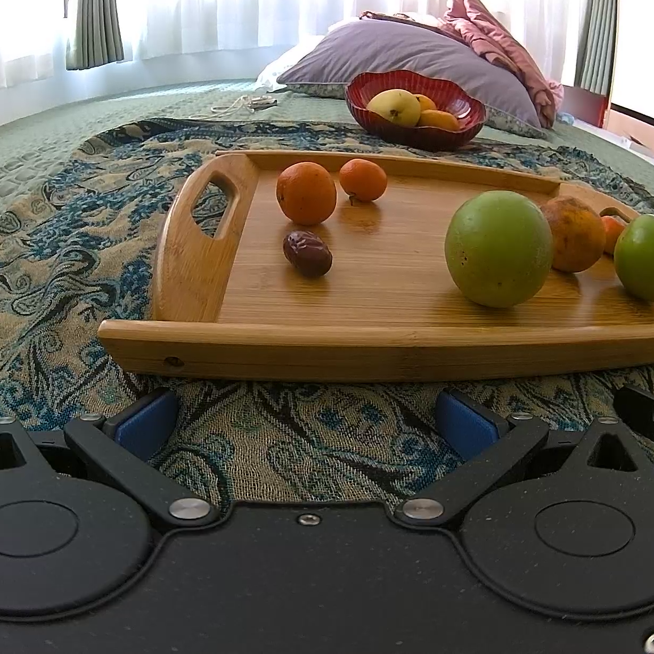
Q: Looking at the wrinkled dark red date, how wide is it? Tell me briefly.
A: Something like 0.8 inches.
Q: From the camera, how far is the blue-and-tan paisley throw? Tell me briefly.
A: About 8.3 inches from the camera.
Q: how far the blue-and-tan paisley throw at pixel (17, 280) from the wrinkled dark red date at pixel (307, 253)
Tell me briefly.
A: That's roughly 7.6 inches.
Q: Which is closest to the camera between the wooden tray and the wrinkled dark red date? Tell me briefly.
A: The wooden tray is in front.
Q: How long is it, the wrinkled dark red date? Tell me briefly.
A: I'd guess 1.1 inches.
